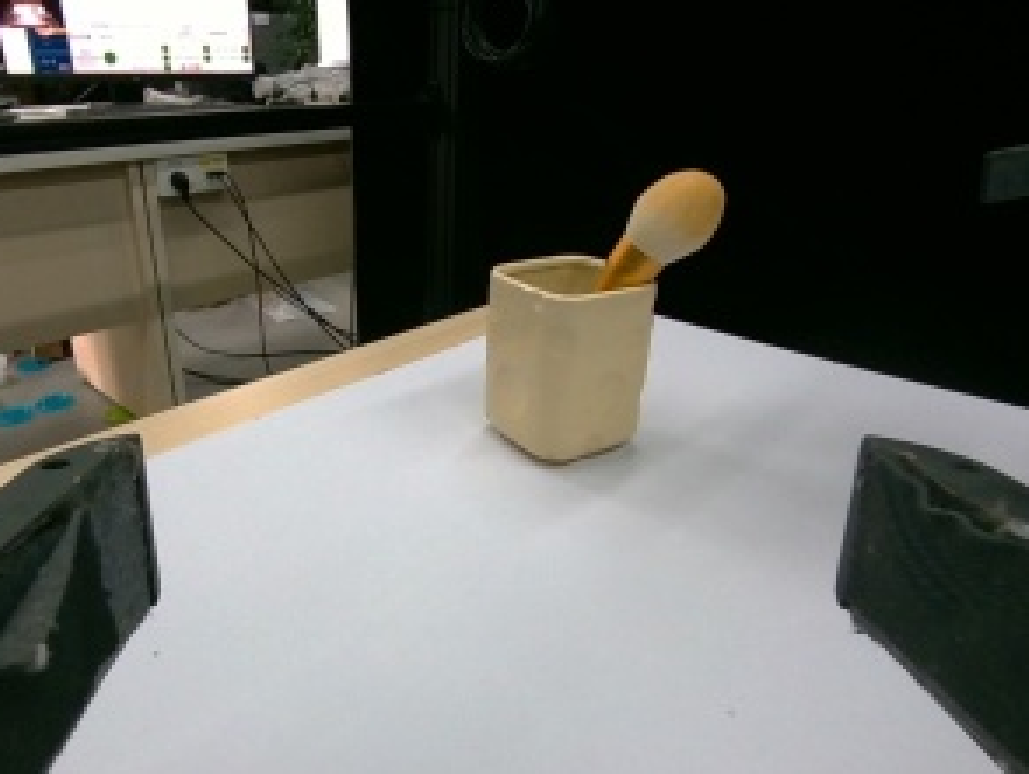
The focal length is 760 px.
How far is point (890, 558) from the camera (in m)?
0.085
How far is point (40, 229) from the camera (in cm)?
148.6
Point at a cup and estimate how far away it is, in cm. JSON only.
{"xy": [568, 330], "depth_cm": 42.8}
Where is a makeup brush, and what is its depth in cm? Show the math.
Location: (680, 204)
Endpoints: (607, 262), (721, 186)
Size in pixels = √((721 − 607)² + (262 − 186)²) = 137 px
Actual size ≈ 7.4 cm
Depth = focal length × actual size ÷ size in pixels = 760 × 7.4 ÷ 137 = 41.1 cm
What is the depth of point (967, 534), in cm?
7.5
